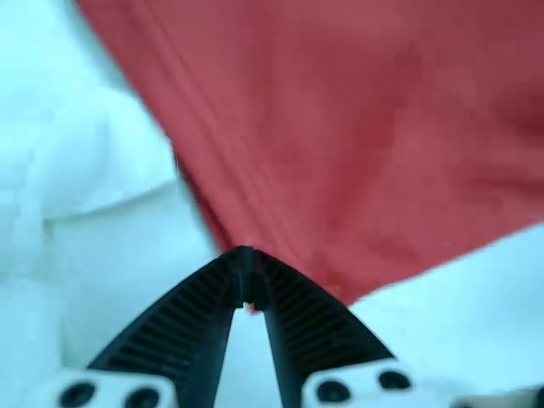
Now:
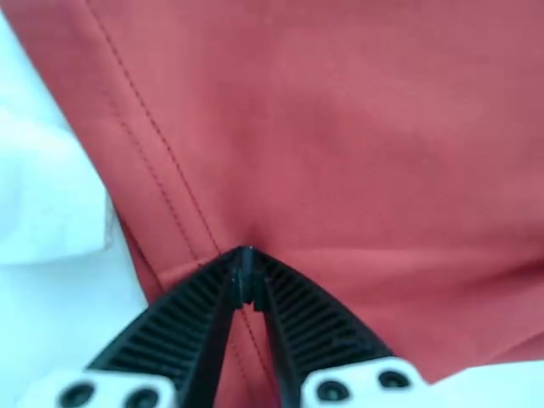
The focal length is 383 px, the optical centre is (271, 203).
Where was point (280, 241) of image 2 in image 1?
[307, 158]
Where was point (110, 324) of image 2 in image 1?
[191, 245]
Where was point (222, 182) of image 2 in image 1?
[254, 118]
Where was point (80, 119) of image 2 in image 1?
[143, 87]
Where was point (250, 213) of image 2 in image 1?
[280, 139]
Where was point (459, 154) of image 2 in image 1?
[437, 58]
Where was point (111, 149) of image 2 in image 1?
[169, 105]
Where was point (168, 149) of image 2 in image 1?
[210, 98]
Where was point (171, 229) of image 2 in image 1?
[223, 161]
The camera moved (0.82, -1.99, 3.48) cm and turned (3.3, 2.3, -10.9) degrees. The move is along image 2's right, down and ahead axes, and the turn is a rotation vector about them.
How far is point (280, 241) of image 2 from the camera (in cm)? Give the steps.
Same point in image 1: (307, 158)
Lens distortion: small
Without the rotation = (307, 158) rotated by (-3.3, -2.3, 10.9) degrees = (297, 186)
Shift in y = 186 - 241 = -55 px
Pixels from centre = 186 - 203 = -17 px
Depth = (focal length × move down - pixels from centre × move ahead) / shift = (383 × (-1.99) - (-17) × 3.48) / (-55) = (-762.17 - (-59.16)) / (-55) = -703.01 / (-55) = 12.8 cm
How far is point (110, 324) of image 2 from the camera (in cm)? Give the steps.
Same point in image 1: (191, 245)
Lens distortion: small
Without the rotation = (191, 245) rotated by (-3.3, -2.3, 10.9) degrees = (166, 250)
Shift in y = 250 - 324 = -74 px
Pixels from centre = 250 - 203 = 47 px
Depth = (focal length × move down - pixels from centre × move ahead) / shift = (383 × (-1.99) - 47 × 3.48) / (-74) = (-762.17 - 163.56) / (-74) = -925.73 / (-74) = 12.5 cm
